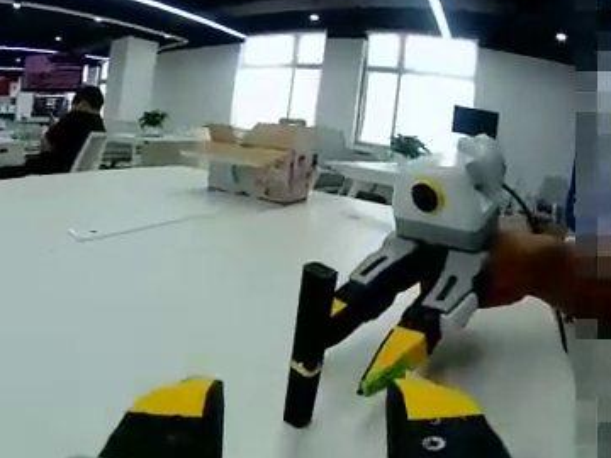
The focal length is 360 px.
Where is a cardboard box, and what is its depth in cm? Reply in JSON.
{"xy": [272, 165], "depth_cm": 80.7}
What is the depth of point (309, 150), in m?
0.87
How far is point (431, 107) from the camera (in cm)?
465.3
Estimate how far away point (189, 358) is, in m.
0.24
